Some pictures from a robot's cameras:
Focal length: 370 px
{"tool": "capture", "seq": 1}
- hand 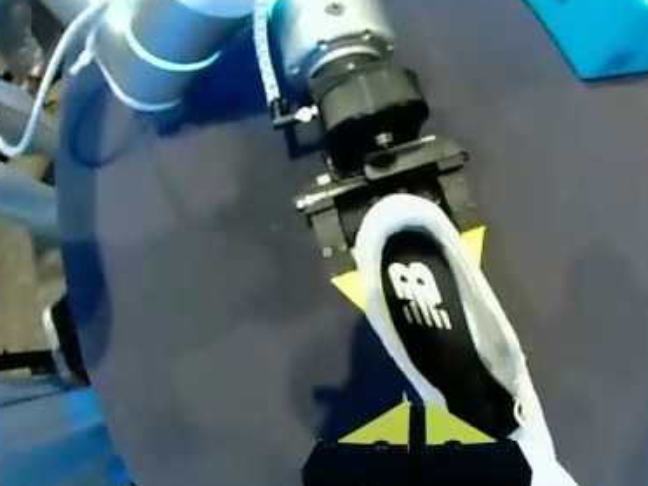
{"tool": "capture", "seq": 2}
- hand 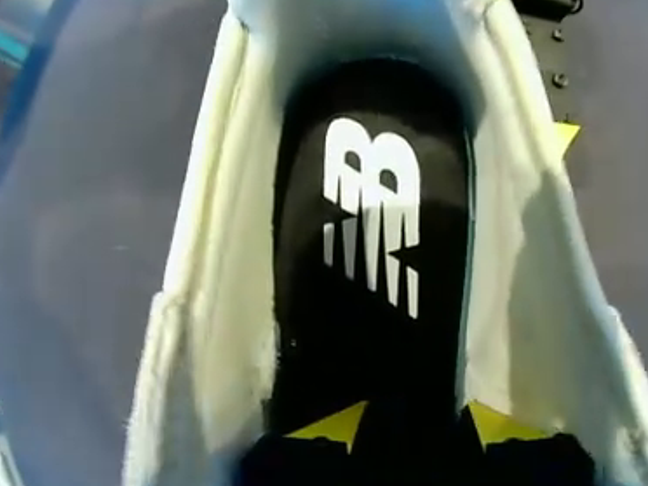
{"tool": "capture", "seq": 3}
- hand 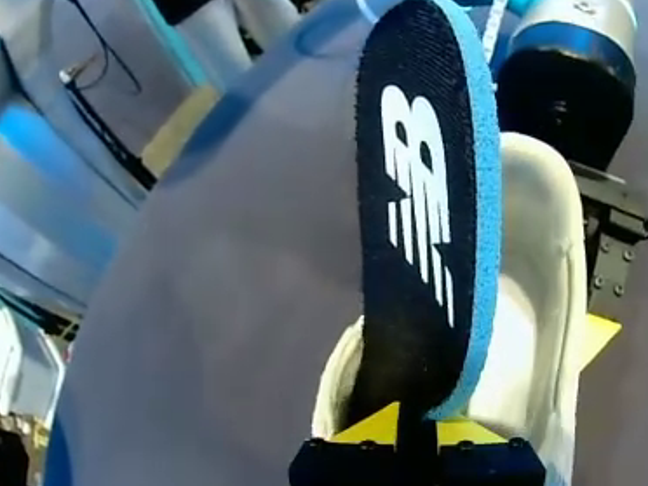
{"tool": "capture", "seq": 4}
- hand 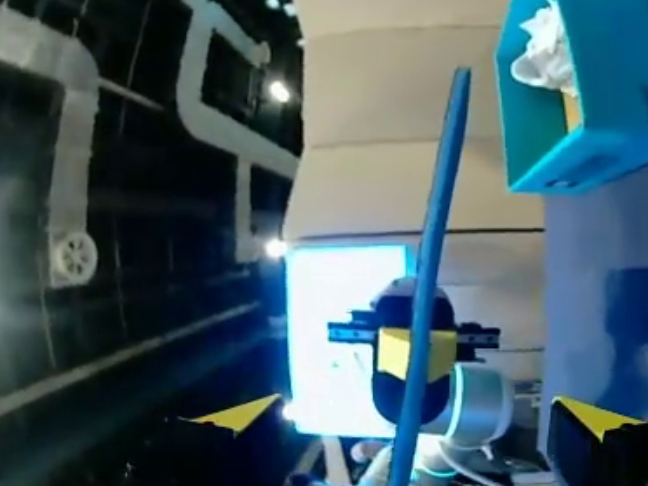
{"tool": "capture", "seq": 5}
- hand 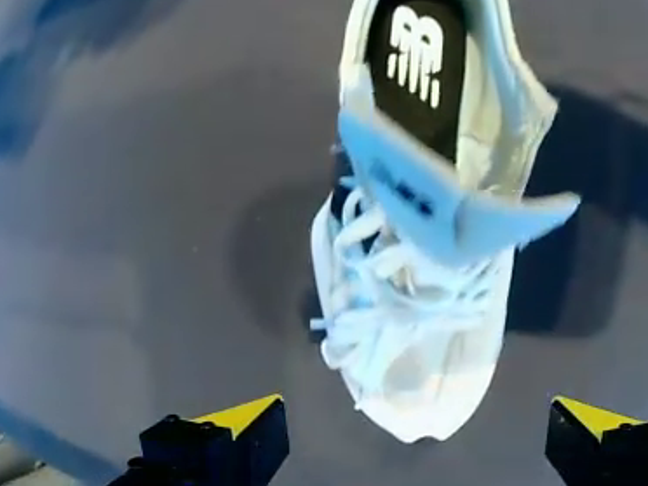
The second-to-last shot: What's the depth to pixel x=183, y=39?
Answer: approx. 4.031 metres
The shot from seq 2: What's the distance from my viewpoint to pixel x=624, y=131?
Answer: approx. 0.125 metres
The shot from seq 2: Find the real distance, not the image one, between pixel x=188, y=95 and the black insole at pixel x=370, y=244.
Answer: approx. 0.140 metres
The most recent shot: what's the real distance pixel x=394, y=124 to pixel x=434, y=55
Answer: approx. 0.047 metres
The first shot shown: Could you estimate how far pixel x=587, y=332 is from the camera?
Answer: approx. 0.267 metres
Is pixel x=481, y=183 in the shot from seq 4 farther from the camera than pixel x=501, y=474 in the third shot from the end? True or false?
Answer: true
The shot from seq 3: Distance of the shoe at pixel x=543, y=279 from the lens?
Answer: approx. 0.116 metres
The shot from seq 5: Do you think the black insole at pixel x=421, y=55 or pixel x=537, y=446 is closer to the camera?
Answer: the black insole at pixel x=421, y=55
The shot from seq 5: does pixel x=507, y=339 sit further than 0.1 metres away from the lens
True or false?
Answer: true
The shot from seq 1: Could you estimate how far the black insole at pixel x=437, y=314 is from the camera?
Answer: approx. 0.258 metres
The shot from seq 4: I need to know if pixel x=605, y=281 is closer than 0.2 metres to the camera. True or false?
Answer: false
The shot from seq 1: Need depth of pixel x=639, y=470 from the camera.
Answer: approx. 0.224 metres
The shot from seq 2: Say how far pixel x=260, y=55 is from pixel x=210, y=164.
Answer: approx. 0.027 metres
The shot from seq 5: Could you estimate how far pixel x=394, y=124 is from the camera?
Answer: approx. 0.188 metres
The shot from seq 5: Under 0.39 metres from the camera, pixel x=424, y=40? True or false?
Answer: true
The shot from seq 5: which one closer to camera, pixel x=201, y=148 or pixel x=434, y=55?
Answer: pixel x=434, y=55
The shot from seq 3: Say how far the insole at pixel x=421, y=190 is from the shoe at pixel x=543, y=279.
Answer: approx. 0.068 metres
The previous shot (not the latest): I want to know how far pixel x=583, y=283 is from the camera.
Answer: approx. 0.552 metres
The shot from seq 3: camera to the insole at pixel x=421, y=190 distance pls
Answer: approx. 0.088 metres
